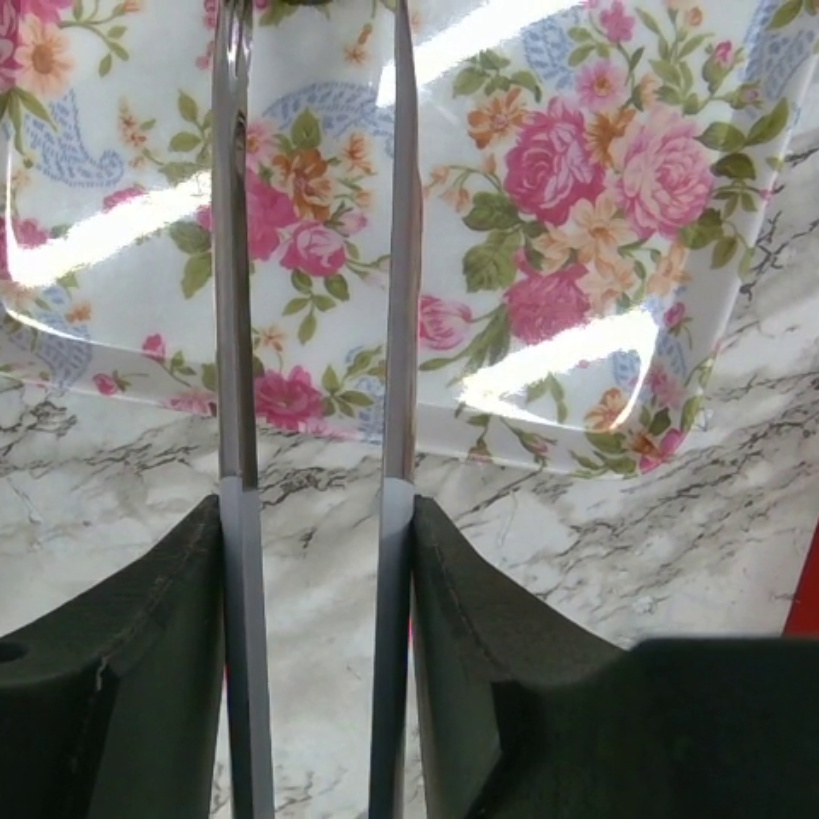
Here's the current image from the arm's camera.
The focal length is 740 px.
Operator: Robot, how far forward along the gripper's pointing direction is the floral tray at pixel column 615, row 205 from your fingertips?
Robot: Approx. 0.101 metres.
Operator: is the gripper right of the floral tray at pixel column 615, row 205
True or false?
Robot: false
